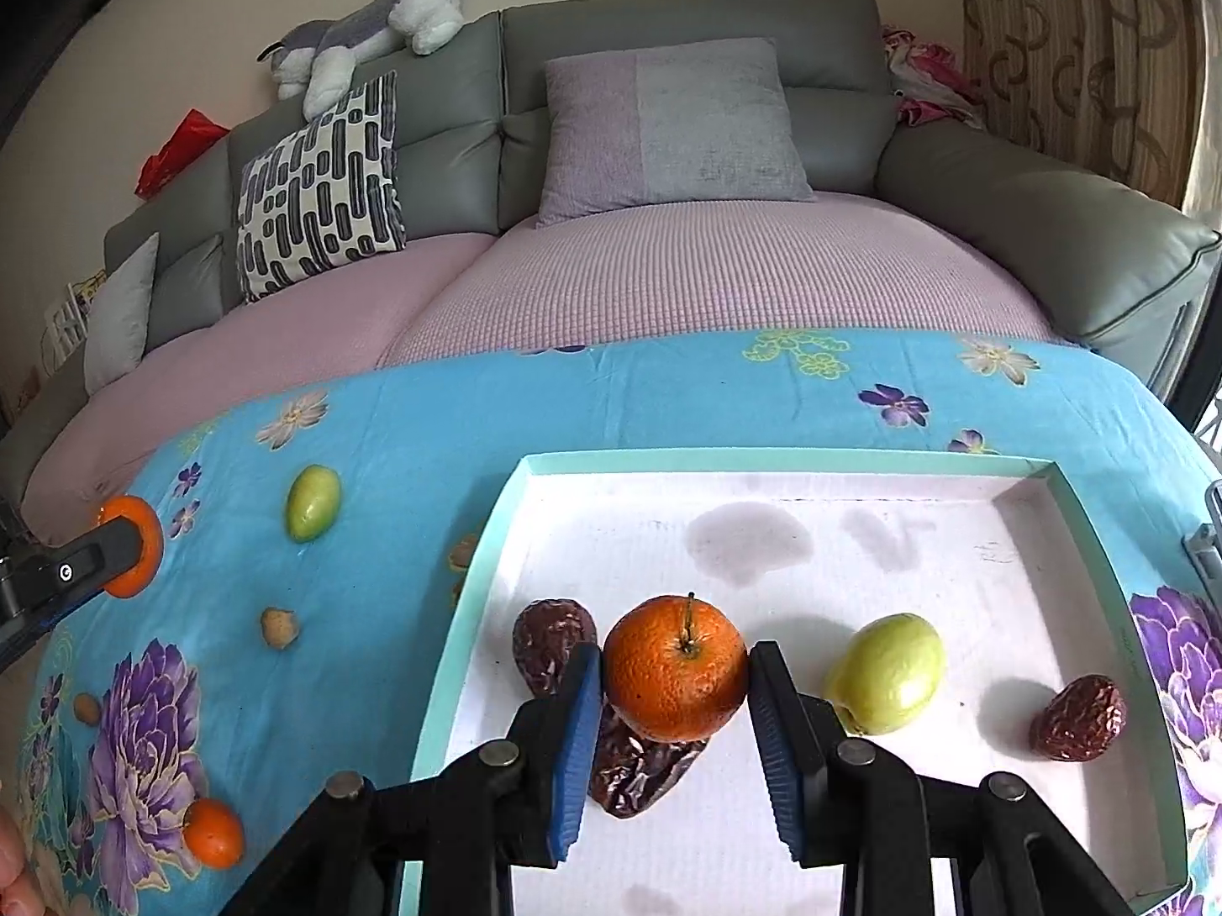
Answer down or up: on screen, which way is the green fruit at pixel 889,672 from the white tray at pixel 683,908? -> up
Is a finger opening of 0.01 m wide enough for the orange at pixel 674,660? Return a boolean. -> false
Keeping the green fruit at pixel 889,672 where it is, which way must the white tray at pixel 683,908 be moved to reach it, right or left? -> right
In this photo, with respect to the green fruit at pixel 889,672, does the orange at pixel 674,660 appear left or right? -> left
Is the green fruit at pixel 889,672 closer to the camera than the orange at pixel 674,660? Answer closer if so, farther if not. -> farther
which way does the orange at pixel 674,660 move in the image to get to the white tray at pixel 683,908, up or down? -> down
